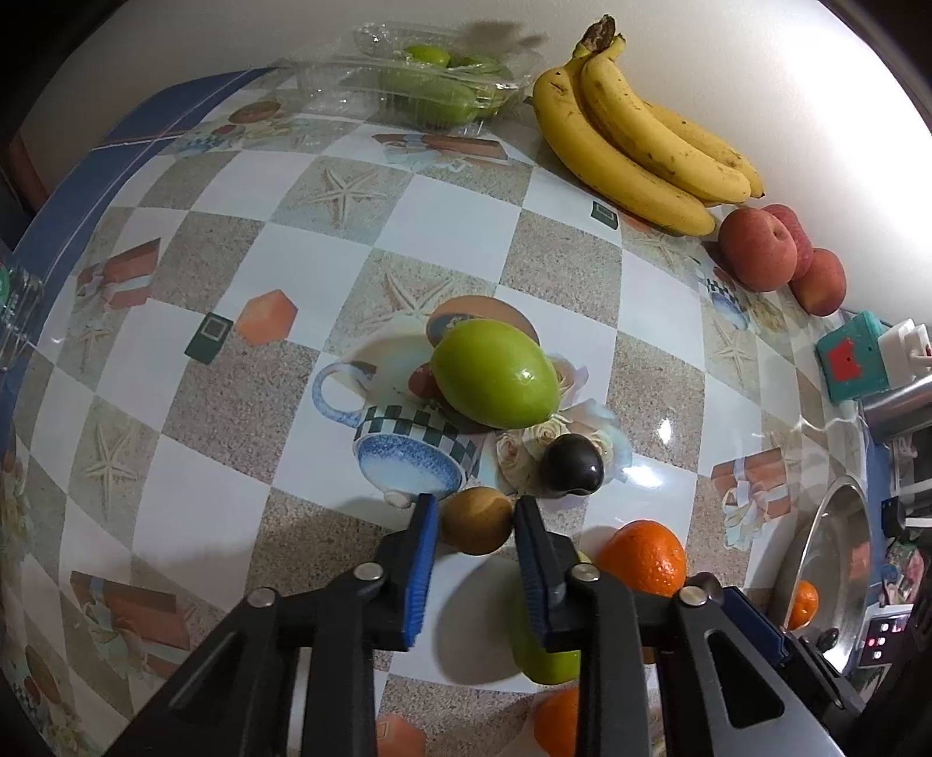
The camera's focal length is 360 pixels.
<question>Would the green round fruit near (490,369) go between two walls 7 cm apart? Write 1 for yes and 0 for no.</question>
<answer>1</answer>
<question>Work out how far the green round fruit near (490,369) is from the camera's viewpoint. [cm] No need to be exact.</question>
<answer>about 12 cm</answer>
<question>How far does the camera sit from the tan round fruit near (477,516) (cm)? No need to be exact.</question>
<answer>about 12 cm</answer>
